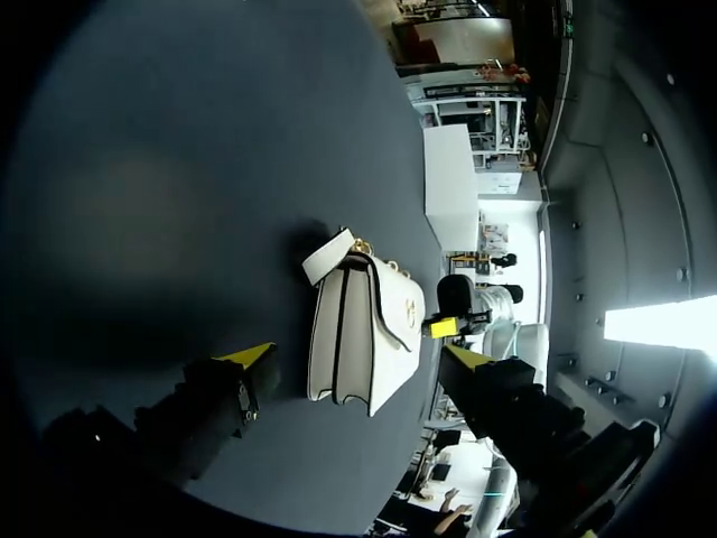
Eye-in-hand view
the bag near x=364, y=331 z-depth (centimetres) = 18
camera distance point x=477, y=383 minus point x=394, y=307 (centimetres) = -15
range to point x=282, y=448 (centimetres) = 16
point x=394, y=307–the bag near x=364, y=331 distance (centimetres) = 5
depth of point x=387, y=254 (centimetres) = 37
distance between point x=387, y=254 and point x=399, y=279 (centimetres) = 13
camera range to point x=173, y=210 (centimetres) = 10
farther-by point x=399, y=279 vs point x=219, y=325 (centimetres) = 12
